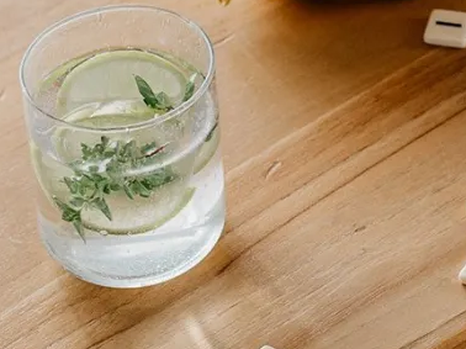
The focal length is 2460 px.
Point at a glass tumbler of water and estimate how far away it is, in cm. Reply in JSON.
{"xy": [125, 143], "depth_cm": 86.3}
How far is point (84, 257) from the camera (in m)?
0.892
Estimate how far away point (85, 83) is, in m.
0.899
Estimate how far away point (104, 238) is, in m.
0.883
